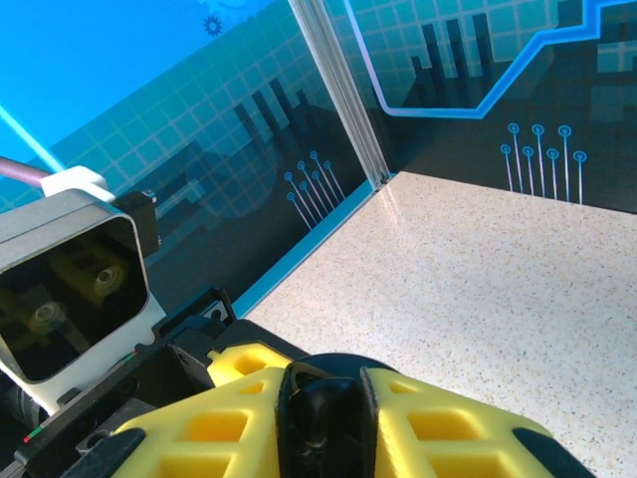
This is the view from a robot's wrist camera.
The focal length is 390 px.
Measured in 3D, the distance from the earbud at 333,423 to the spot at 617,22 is 540 mm.
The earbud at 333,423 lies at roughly 84 mm from the camera.
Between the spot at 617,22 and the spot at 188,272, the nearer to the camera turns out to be the spot at 617,22.
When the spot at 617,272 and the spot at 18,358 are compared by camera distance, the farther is the spot at 617,272.
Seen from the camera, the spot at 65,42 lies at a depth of 540 mm.
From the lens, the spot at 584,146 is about 531 mm away.
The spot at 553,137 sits 556 mm from the camera.
